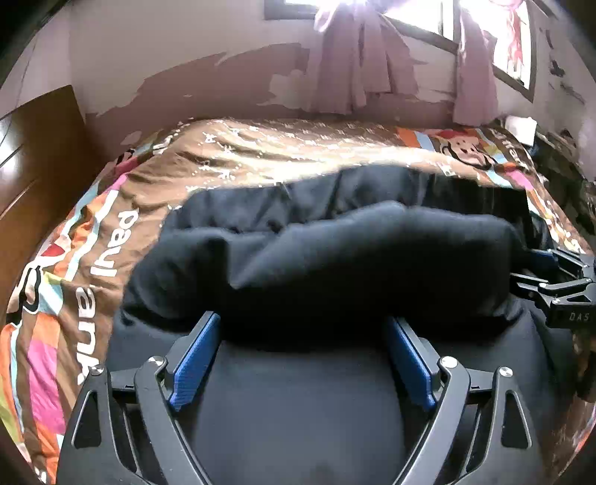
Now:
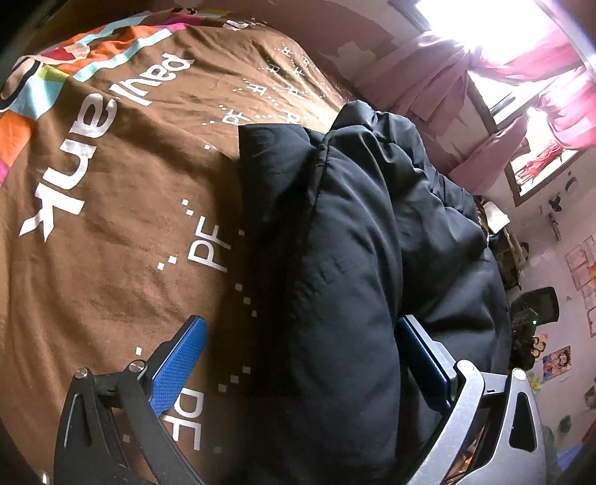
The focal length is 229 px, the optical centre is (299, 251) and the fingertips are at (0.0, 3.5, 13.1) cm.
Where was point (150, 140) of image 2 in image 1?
[115, 309]
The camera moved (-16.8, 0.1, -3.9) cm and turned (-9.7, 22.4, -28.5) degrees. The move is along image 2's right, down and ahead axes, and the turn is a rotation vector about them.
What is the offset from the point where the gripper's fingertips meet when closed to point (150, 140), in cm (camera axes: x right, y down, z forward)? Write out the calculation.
Same point in image 1: (115, 309)
Lens distortion: too large to triangulate
Depth ≈ 13.9 cm
Right of the camera ≈ -12.0 cm
Down from the camera ≈ -9.0 cm
Offset = (right, down, depth) - fingertips = (-12.0, -9.0, 13.9) - (0.0, 3.5, 13.1) = (-12.0, -12.5, 0.8) cm
Is that point where the fingertips would close? no
